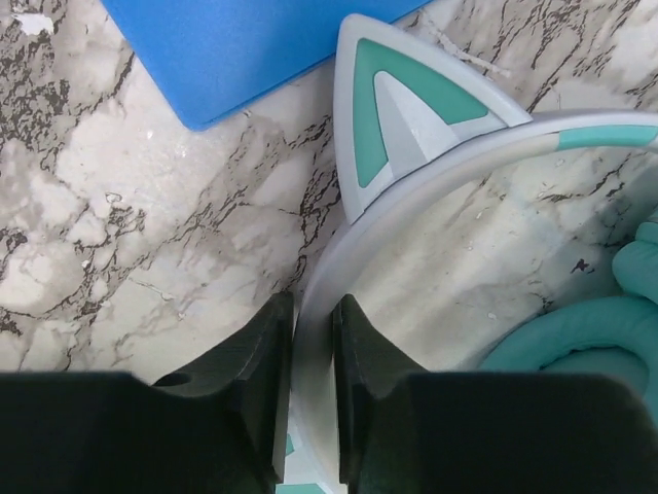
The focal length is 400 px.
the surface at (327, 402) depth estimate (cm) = 13.5
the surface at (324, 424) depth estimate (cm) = 13.8
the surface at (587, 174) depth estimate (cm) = 13.9
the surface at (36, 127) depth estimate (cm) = 11.9
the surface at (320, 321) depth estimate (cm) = 12.3
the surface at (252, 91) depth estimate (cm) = 11.6
